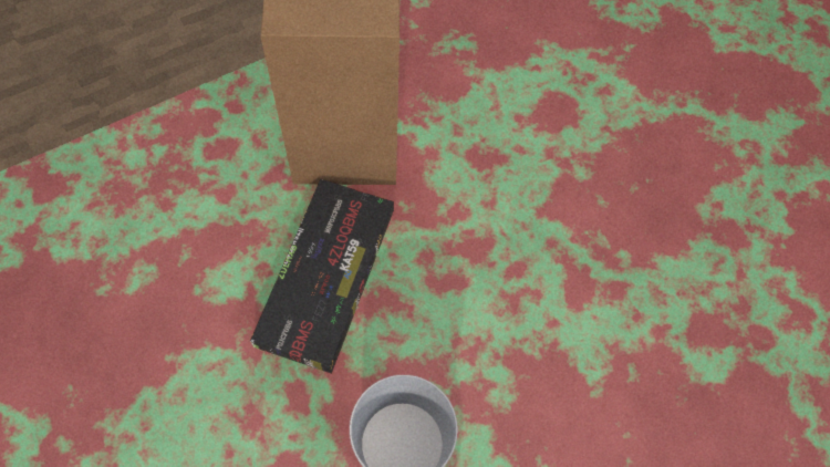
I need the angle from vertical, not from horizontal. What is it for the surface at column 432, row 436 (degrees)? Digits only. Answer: 90
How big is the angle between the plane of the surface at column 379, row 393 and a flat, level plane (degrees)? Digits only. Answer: 85
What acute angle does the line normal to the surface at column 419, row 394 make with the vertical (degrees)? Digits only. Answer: 84
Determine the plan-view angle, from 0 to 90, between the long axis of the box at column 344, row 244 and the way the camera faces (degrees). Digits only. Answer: 14
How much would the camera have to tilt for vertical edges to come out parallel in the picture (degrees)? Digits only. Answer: 66
